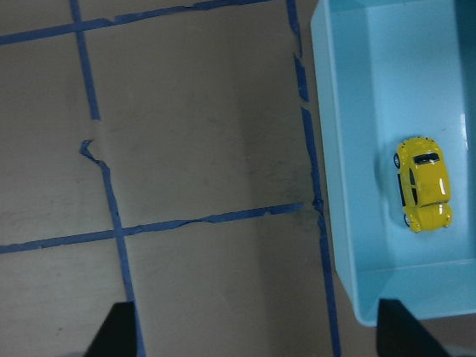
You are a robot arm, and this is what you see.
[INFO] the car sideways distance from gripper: right: 195 mm
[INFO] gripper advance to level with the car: 265 mm
